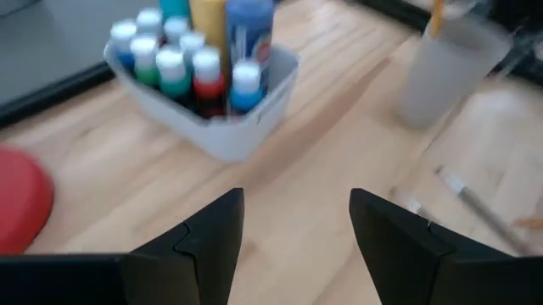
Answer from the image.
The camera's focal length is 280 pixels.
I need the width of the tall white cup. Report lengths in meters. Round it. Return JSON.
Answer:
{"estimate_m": 0.08}
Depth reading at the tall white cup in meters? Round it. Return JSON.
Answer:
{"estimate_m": 0.27}
